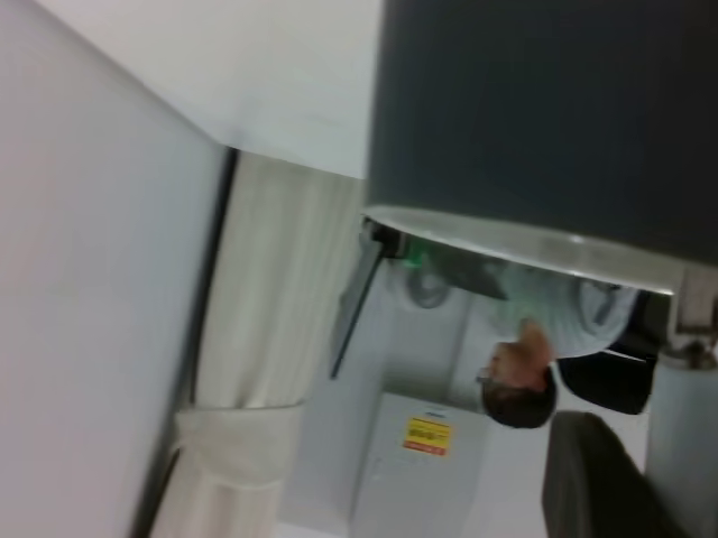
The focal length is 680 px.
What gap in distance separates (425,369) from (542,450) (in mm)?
704

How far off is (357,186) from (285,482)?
17.73 inches

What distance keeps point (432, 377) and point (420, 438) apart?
325 millimetres

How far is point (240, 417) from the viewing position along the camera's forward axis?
93.7 centimetres

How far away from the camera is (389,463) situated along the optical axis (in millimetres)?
3562

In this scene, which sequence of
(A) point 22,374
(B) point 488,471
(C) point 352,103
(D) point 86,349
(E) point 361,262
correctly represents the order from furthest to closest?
1. (B) point 488,471
2. (E) point 361,262
3. (D) point 86,349
4. (A) point 22,374
5. (C) point 352,103

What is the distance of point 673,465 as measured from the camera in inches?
4.61

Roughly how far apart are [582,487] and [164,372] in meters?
0.845

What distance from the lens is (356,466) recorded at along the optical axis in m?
3.596

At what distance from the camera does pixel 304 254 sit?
0.919 metres

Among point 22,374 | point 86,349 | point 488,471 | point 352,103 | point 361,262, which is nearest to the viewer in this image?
point 352,103

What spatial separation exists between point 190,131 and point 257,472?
483 mm

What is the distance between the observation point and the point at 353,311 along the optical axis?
2174mm

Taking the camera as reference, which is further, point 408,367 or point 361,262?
point 408,367

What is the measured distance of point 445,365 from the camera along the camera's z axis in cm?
354.5

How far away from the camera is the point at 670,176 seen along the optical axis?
0.335 ft

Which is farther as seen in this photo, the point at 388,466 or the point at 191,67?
the point at 388,466

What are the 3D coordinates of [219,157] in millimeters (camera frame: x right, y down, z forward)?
(-172, -151, 877)

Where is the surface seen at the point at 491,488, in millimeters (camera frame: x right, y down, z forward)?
(707, 1089, 3505)

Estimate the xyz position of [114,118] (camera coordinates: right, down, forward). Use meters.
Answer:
(-0.196, -0.130, 0.567)

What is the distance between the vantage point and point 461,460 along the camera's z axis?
3521mm

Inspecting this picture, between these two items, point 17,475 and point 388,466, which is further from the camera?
point 388,466

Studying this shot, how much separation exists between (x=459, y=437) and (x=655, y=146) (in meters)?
3.560
